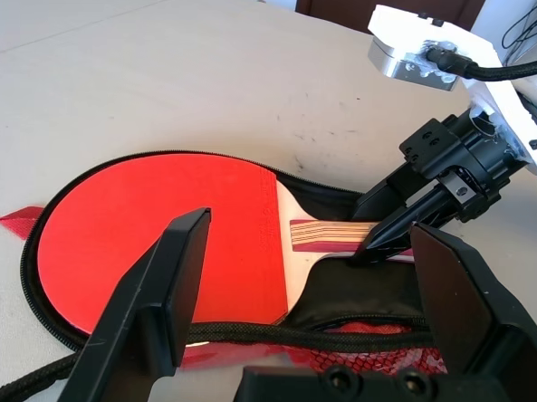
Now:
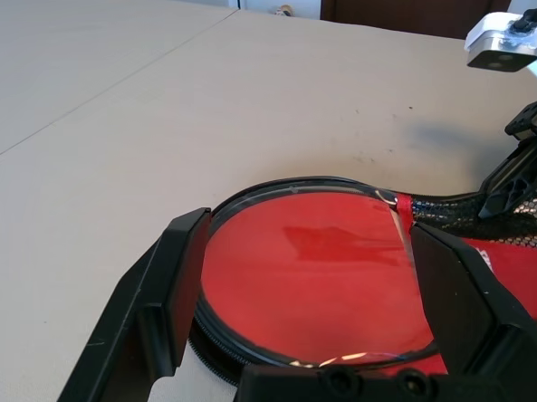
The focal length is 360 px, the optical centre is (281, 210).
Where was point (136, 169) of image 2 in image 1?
[6, 119]
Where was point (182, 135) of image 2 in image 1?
[74, 92]
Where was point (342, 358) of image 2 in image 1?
hidden
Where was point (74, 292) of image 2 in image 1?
out of view
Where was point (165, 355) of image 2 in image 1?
on the gripper
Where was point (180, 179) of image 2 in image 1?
[55, 137]
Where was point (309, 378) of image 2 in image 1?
on the gripper
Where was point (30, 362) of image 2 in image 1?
out of view
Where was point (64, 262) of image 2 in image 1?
out of view
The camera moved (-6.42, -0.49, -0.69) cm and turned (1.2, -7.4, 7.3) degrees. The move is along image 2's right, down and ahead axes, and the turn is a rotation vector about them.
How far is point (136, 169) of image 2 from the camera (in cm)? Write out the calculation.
Same point in image 1: (6, 119)
Lens distortion: small
With the camera's turn undone = (6, 119) rotated by (-1.2, 7.4, -7.3) degrees = (66, 164)
Disparity in x = 66 − 136 = -70 px
Pixels from centre = 66 − 281 = -215 px
Depth = (focal length × move right − pixels from centre × move ahead) / disparity = (360 × (-6.42) − (-215) × (-0.69)) / (-70) = (-2311.2 − 148.35) / (-70) = -2459.55 / (-70) = 35.1 cm
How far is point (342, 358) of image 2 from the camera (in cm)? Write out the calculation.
Same point in image 1: hidden, so can't triangulate
Depth by eye ≈ 19.4 cm
